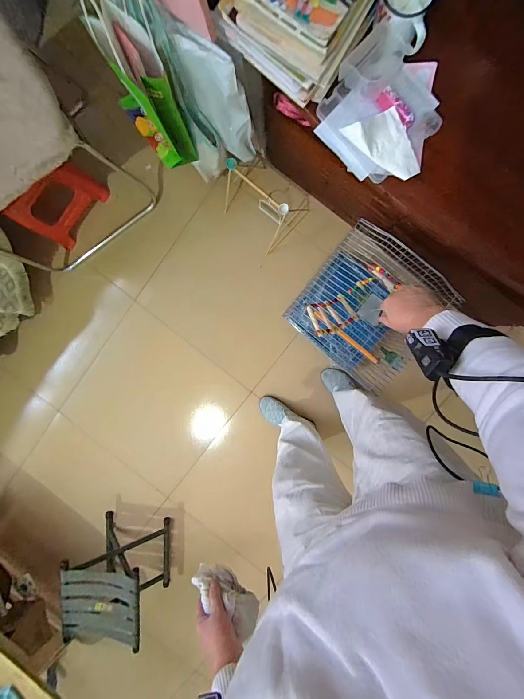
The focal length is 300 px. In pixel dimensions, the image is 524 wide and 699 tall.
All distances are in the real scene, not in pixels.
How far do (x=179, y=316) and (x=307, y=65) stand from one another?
93.1 centimetres

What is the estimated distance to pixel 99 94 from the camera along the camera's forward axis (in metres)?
1.233

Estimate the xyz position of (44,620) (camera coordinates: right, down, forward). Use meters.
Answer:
(-0.771, 0.961, 1.066)

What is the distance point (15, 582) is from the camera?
1113 mm

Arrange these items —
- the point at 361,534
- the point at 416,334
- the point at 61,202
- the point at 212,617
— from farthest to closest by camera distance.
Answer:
the point at 61,202 → the point at 212,617 → the point at 416,334 → the point at 361,534

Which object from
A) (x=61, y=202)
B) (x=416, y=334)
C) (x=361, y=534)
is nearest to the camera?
(x=361, y=534)

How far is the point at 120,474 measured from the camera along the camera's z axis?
1316 millimetres

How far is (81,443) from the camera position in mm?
1330

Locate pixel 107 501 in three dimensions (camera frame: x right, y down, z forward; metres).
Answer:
(-0.670, 0.662, 1.305)

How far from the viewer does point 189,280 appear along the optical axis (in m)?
1.214

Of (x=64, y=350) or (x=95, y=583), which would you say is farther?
(x=64, y=350)

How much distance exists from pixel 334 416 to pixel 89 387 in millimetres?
1043

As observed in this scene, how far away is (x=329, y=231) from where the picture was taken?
1.136 meters

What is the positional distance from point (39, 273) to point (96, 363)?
15.66 inches

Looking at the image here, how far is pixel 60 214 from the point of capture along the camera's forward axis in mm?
1077

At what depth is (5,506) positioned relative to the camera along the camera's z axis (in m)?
1.308

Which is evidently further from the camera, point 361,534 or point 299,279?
point 299,279

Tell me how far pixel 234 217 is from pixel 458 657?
1178 mm

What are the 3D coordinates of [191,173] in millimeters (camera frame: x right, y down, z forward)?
(-250, -622, 1062)

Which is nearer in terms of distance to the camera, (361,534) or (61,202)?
(361,534)

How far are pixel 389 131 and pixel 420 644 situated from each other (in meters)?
0.684

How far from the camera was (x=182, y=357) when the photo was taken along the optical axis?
1.289 metres

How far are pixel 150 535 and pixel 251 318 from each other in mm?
1011
